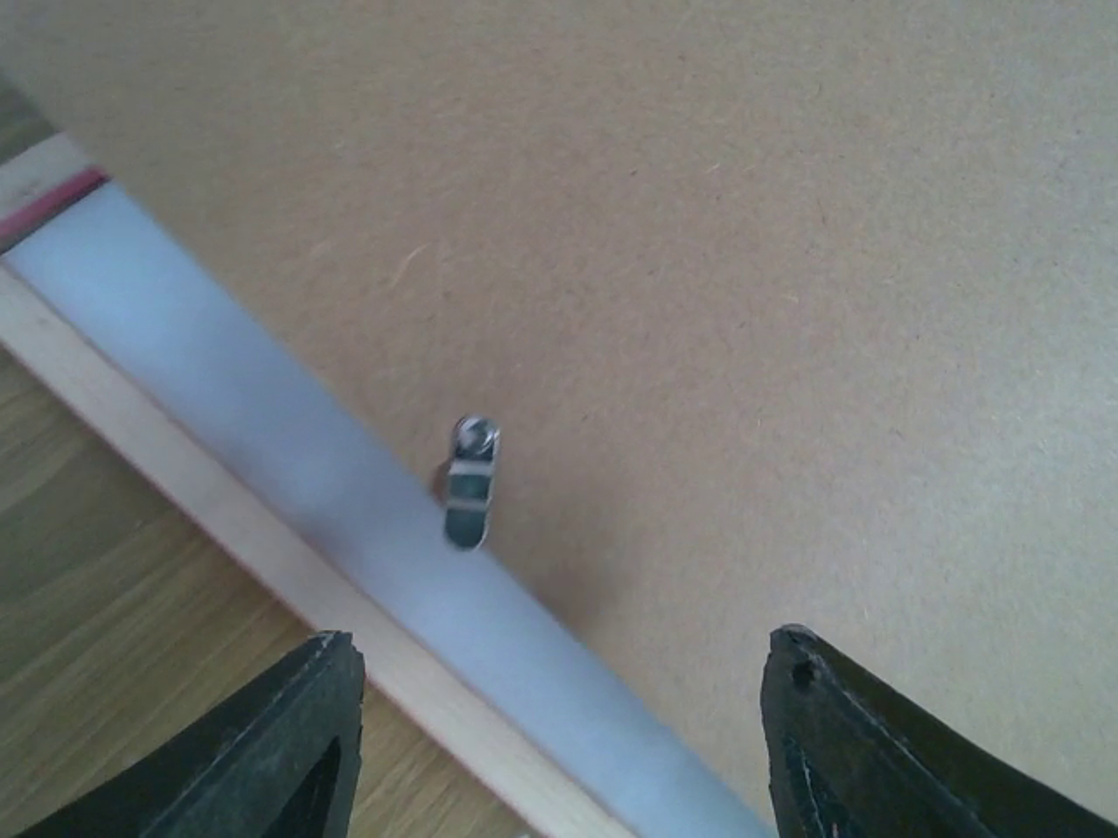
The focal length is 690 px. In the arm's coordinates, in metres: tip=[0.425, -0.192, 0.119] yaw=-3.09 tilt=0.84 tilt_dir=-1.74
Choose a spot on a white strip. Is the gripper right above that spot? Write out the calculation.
White strip: pixel (261, 402)
Going straight down, the gripper lands at: (477, 681)
Error right in the image ≈ -0.065 m
Error up in the image ≈ 0.076 m
Image right, in the arm's axes = (cos(yaw), sin(yaw)) = (cos(-3.09), sin(-3.09)) = (-0.999, -0.052)
Image up, in the arm's axes = (-sin(yaw), cos(yaw)) = (0.052, -0.999)
Move = error right × image right + error up × image up = -0.065 × (-0.999, -0.052) + 0.076 × (0.052, -0.999) = (0.069, -0.073) m
Goal = tip + move = (0.425, -0.192) + (0.069, -0.073) = (0.494, -0.265) m
Length of the move = √(0.069² + (-0.073)²) = 0.100 m
Lined up (within 0.02 m)? 0.100 ≥ 0.02, so no
